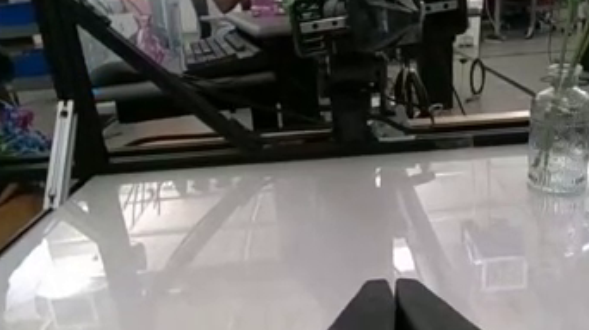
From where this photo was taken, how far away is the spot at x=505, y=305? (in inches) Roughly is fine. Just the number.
16
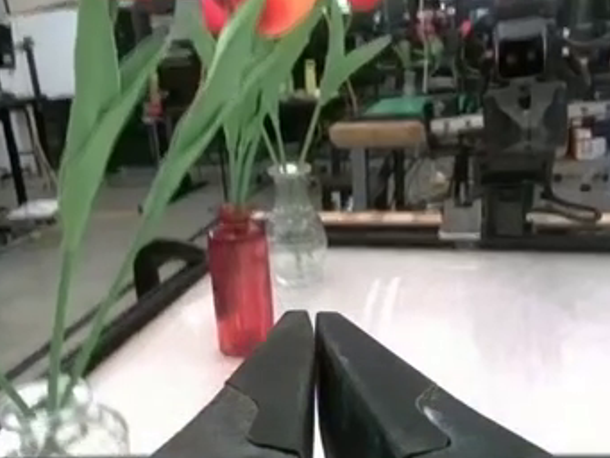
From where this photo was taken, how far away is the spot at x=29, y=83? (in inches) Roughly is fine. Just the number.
160
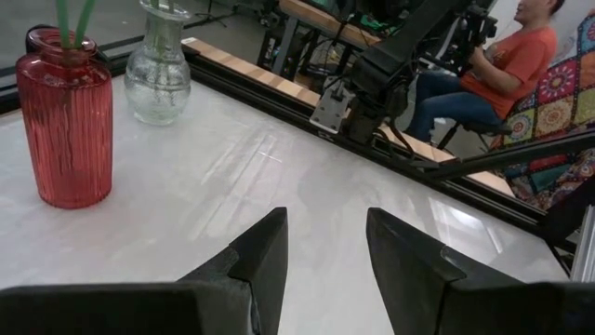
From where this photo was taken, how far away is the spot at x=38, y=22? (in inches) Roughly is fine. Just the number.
85
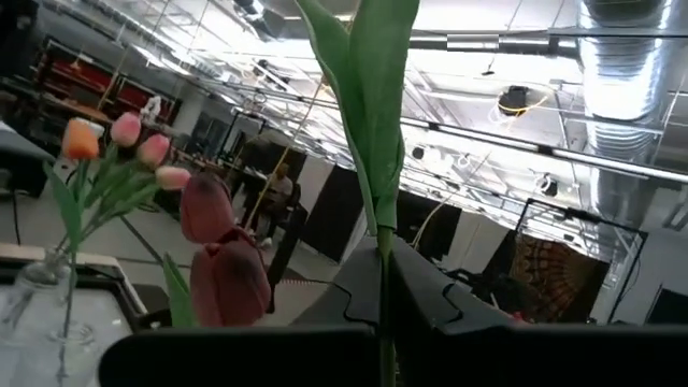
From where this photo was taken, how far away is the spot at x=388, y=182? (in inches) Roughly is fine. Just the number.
4
